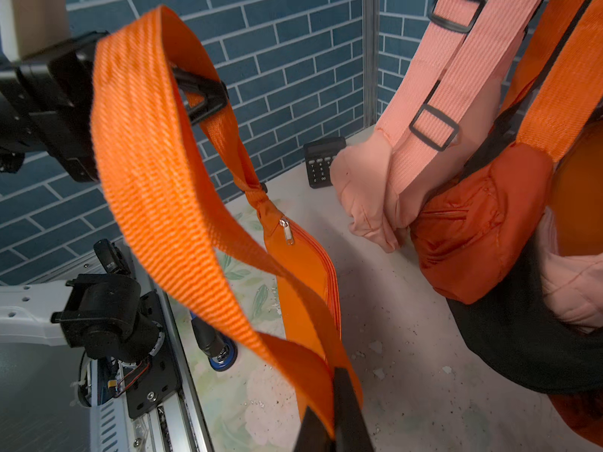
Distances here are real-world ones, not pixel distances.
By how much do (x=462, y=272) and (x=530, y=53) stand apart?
26.0 centimetres

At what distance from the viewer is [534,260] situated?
23.2cm

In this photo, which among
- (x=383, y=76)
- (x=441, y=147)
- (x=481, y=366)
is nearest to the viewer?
(x=441, y=147)

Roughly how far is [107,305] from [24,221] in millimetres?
371

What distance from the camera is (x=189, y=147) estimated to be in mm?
66

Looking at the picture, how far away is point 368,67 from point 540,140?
2.157ft

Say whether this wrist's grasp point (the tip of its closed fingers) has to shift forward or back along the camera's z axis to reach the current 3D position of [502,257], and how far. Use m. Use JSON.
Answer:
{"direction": "forward", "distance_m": 0.106}

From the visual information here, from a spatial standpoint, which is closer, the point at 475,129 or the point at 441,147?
the point at 441,147

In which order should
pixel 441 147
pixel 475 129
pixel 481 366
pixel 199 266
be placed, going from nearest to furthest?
pixel 199 266 → pixel 441 147 → pixel 475 129 → pixel 481 366

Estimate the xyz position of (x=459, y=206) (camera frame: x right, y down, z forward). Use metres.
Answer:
(0.170, -0.019, 0.259)

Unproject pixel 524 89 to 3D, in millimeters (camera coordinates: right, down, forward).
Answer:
(265, -151, 281)

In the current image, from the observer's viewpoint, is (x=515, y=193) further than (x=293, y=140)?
No

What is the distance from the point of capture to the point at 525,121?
7.71 inches

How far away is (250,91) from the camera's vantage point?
0.622m

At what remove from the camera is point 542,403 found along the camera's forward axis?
0.290 metres

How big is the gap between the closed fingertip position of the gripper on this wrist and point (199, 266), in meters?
0.063

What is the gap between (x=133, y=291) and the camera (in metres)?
0.366

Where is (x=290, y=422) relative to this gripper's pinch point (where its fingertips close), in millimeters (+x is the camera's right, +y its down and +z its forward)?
(-24, 192, 243)

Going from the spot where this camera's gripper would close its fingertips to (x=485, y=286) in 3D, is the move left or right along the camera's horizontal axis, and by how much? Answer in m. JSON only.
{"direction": "right", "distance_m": 0.157}

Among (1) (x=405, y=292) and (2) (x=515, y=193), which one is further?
(1) (x=405, y=292)

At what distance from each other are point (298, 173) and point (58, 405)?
602 mm

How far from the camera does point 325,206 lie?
0.598 m

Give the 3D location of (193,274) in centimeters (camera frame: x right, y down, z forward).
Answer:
(-2.6, 1.1, 6.4)

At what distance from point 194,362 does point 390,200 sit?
0.378 m

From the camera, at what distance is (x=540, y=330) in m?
0.205

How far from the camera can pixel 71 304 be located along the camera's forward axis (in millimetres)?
323

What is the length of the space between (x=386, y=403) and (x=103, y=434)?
39.8 centimetres
